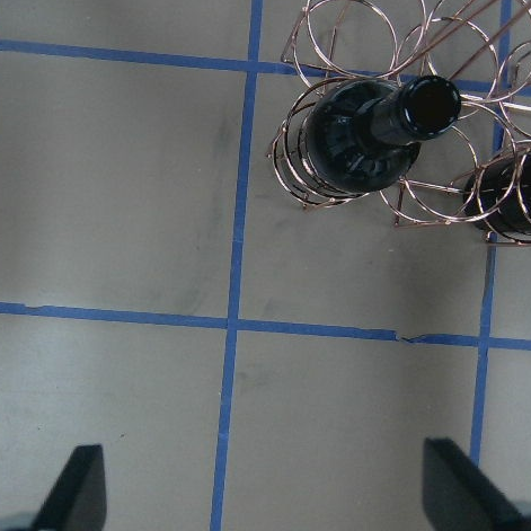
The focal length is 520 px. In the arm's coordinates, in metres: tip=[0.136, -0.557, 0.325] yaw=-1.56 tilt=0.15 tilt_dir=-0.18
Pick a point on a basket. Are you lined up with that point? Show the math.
Basket: pixel (388, 24)
Where the gripper would land: (226, 342)
Offset right in the image: about 0.144 m
Offset up in the image: about 0.279 m
Image right, in the arm's axes = (cos(yaw), sin(yaw)) = (cos(-1.56), sin(-1.56)) = (0.011, -1.000)
Image up, in the arm's axes = (-sin(yaw), cos(yaw)) = (1.000, 0.011)
Move = offset right * image right + offset up * image up = 0.144 * (0.011, -1.000) + 0.279 * (1.000, 0.011) = (0.281, -0.141) m
New position = tip + move = (0.136, -0.557) + (0.281, -0.141) = (0.417, -0.698) m
Length of the move = sqrt(0.281^2 + (-0.141)^2) = 0.314 m
Lined up (within 0.02 m)? 0.314 >= 0.02, so no
